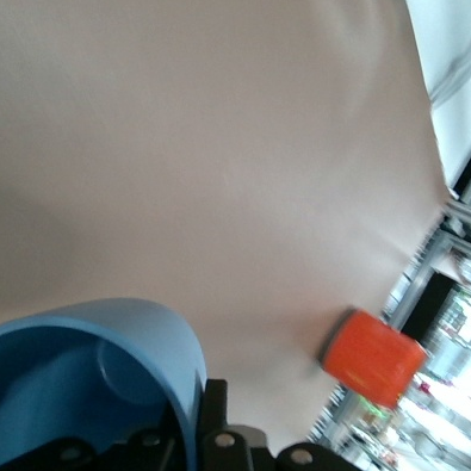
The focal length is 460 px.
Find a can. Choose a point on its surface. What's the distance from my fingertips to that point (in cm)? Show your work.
Where the fingertips would meet: pixel (198, 423), depth ≈ 16.4 cm
Can: pixel (375, 357), depth ≈ 105.0 cm
Ahead = object depth - fingertip depth = 105.0 - 16.4 = 88.6 cm
Right of the fingertips ≈ 34.5 cm
Down from the fingertips ≈ 18.5 cm
Total distance = sqrt(ahead^2 + right^2 + down^2) = sqrt(88.6^2 + 34.5^2 + 18.5^2) = 96.9 cm
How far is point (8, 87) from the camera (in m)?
0.244
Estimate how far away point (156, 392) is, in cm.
22.1
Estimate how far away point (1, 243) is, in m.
0.286
